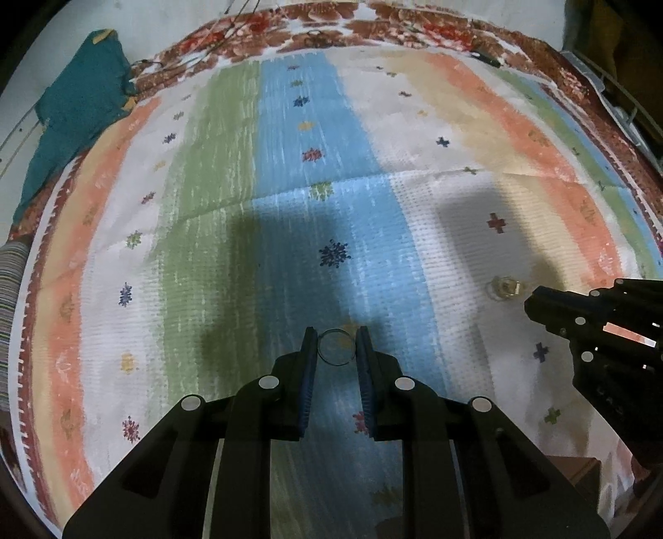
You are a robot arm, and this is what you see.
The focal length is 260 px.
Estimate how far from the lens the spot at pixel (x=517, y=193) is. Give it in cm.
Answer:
Along the camera's viewing axis, the spot at pixel (x=517, y=193) is 20.0 cm out.
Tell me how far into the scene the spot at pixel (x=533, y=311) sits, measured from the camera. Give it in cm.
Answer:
Seen from the camera, the spot at pixel (x=533, y=311) lies at a depth of 12.7 cm.
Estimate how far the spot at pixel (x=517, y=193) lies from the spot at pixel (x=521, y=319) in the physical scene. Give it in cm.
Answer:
The direct distance between the spot at pixel (x=521, y=319) and the spot at pixel (x=517, y=193) works out to 13.1 cm.
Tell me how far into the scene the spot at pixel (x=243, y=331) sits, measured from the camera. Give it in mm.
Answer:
In camera coordinates, the spot at pixel (x=243, y=331) has a depth of 160 mm.
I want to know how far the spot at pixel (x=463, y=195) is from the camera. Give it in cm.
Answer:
Relative to the camera, the spot at pixel (x=463, y=195) sits at a depth of 19.6 cm.
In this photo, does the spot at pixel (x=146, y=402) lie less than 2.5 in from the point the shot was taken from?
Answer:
No
